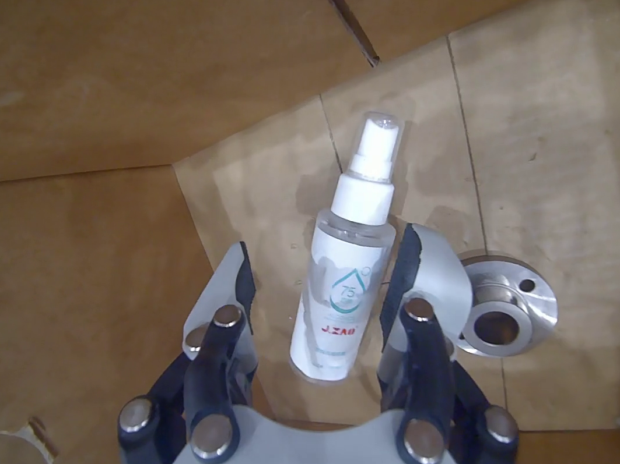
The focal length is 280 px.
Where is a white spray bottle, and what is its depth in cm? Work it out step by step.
Position in the image: (354, 237)
Endpoints: (312, 238), (388, 254)
Apparent span = √((388 - 312)² + (254 - 238)²) = 78 px
Actual span ≈ 3.3 cm
Distance from the camera = focal length · actual span / apparent span = 280 · 3.3 / 78 = 11.8 cm
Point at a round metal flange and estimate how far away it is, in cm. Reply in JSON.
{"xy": [514, 305], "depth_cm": 11.9}
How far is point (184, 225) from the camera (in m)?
0.19
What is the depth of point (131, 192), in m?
0.16
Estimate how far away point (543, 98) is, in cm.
10.8
